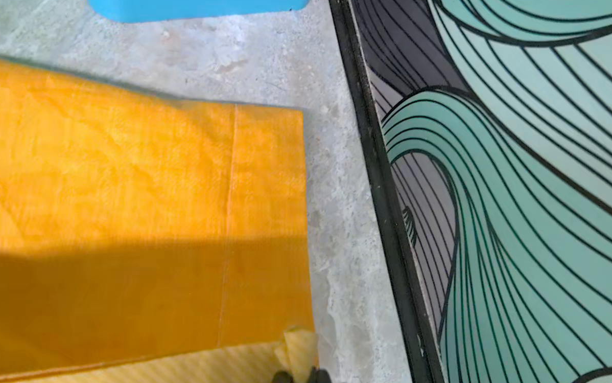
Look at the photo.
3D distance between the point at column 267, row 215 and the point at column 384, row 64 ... 223 millimeters
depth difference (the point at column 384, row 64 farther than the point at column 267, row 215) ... 143 millimeters
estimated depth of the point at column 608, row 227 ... 188 millimeters
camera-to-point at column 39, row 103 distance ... 183 millimeters
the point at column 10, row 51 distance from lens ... 197 millimeters
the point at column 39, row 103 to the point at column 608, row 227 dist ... 312 millimeters
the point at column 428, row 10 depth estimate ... 306 millimeters
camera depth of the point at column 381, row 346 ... 220 millimeters
